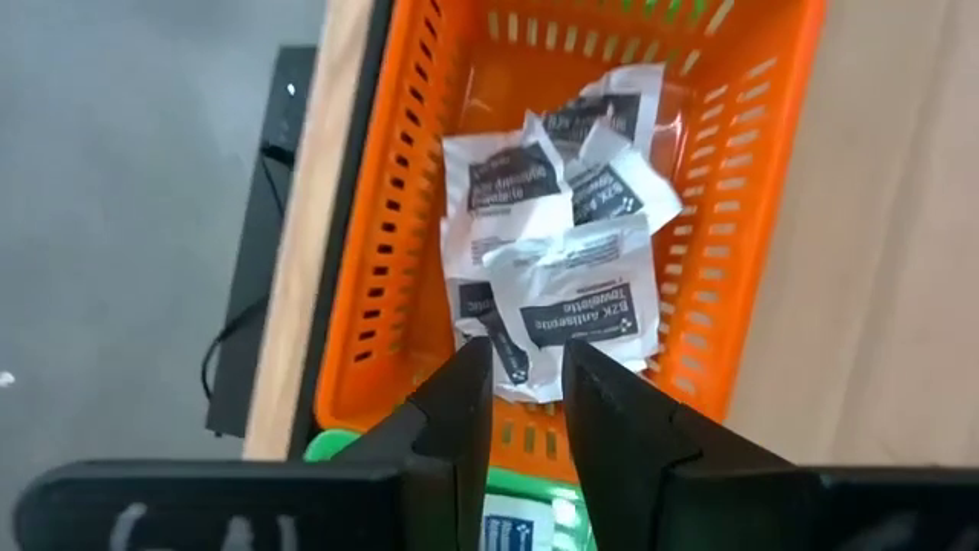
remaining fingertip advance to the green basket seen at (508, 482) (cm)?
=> 1.3 centimeters
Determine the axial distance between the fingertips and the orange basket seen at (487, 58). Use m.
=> 0.103 meters
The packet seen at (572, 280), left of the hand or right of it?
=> right
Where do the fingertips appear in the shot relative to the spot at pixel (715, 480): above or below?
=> above
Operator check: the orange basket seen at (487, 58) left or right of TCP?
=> left
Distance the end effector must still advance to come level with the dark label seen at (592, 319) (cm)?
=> 5.4 centimeters
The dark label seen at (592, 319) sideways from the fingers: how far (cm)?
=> 2.3 centimeters to the right
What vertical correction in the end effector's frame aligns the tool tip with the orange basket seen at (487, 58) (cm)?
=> 7.0 centimeters up
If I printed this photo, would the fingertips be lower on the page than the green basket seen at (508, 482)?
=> no
